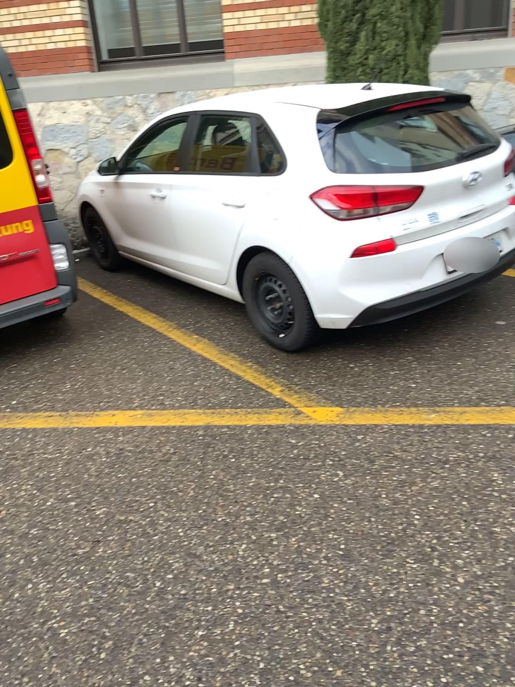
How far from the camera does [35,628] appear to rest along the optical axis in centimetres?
182

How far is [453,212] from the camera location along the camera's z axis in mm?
3105

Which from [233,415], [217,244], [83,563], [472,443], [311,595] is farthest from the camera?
[217,244]

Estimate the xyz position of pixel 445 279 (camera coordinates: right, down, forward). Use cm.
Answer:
(104, -31, 312)

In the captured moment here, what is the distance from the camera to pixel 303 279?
3.11m

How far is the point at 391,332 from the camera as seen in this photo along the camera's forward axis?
3559 mm

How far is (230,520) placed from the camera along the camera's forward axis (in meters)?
2.19

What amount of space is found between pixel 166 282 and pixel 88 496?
108 inches

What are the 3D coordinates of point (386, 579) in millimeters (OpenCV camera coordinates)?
(427, 800, 1871)

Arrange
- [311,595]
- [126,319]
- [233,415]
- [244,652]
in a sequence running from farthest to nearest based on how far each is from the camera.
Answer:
[126,319] → [233,415] → [311,595] → [244,652]

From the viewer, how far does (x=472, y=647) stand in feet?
5.37

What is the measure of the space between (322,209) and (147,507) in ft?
5.53

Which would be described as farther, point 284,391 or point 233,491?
point 284,391

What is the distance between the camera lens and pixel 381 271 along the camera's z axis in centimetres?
297

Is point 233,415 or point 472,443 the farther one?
point 233,415

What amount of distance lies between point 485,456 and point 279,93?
2.33 metres

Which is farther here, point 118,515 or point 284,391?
point 284,391

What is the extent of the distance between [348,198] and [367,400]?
1.03m

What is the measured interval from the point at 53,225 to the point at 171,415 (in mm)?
1604

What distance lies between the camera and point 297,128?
10.2 ft

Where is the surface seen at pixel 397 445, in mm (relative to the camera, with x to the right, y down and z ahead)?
(626, 487, 2537)

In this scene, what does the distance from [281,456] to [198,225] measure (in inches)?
72.4

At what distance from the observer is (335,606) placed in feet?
5.88
